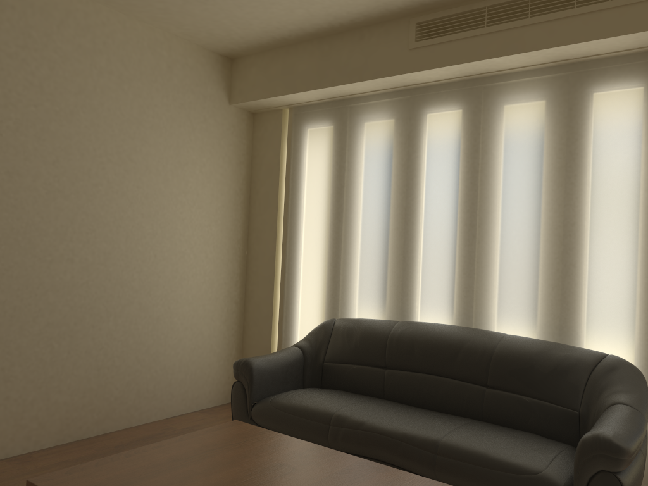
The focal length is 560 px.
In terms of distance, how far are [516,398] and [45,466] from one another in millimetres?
2786

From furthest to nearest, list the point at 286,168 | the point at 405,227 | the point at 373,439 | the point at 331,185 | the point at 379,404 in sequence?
the point at 286,168
the point at 331,185
the point at 405,227
the point at 379,404
the point at 373,439

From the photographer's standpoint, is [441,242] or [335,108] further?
[335,108]

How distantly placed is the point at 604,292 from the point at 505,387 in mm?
816

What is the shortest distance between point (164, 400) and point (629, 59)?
3966mm

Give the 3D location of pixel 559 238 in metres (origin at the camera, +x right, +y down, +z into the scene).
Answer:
(1.45, -0.03, 3.45)

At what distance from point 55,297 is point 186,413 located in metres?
1.51

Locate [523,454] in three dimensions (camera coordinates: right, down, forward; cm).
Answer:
(94, 99, 263)

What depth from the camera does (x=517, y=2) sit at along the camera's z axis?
133 inches

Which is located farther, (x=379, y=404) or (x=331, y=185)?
(x=331, y=185)

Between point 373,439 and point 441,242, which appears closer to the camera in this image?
point 373,439

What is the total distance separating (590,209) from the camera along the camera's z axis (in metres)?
3.35

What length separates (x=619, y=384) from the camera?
9.53ft

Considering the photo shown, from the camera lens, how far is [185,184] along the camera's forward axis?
14.8 ft

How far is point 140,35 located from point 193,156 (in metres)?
0.98

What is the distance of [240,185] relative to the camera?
4997mm

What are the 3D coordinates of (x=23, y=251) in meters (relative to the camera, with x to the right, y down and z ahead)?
(-1.88, 0.05, 3.51)

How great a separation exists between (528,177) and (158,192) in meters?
2.67

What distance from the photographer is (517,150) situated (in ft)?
11.9

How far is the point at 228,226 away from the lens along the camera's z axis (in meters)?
4.89

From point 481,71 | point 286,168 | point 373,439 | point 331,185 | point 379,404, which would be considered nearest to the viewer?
point 373,439

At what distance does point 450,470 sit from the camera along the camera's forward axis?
8.86 feet

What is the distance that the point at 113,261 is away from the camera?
4010mm
